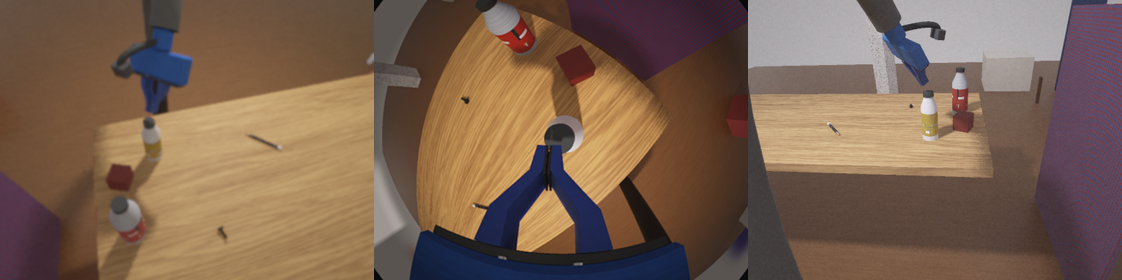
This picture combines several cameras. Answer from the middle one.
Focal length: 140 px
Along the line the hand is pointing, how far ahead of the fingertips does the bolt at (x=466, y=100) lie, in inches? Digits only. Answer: 8.2
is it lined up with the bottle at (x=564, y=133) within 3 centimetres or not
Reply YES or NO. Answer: YES
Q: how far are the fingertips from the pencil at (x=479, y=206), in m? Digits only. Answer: 0.379
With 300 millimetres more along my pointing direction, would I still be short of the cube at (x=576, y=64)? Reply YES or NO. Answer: NO
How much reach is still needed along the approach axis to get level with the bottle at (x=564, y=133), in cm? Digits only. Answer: 2.9
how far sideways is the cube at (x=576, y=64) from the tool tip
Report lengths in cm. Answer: right by 3.3
